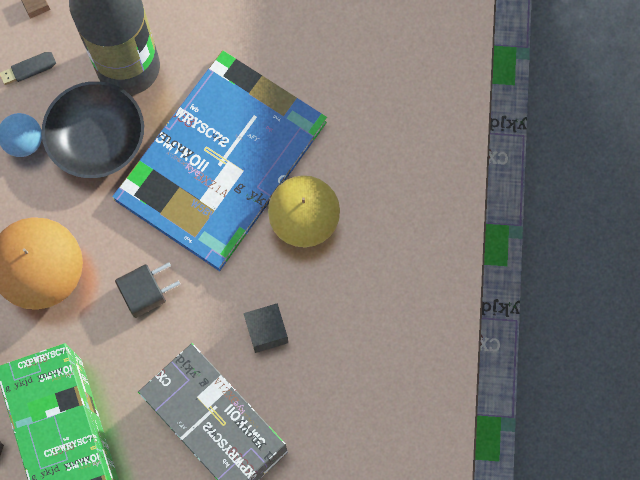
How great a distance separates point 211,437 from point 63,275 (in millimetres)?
191

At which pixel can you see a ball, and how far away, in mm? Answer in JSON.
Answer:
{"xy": [20, 135], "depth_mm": 1195}

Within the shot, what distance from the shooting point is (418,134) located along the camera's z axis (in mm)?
1235

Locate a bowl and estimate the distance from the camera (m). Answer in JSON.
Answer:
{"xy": [92, 129], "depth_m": 1.232}

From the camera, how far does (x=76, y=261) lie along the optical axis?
3.782 feet

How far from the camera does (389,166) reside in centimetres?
122.7

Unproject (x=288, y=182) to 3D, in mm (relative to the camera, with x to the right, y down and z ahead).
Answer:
(-28, -50, 1172)

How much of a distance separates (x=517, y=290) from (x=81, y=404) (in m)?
0.86

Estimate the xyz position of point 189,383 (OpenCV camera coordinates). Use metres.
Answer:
(-0.108, 0.118, 1.103)

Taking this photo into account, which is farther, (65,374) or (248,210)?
(248,210)

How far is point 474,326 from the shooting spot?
1.19 meters

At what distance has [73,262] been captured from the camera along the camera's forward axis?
3.768ft

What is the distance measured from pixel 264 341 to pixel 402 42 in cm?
31.9

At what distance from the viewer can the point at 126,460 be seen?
1158mm

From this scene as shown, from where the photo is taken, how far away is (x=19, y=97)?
1.25 meters

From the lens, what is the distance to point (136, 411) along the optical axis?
1.17 meters

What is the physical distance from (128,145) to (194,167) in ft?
0.22
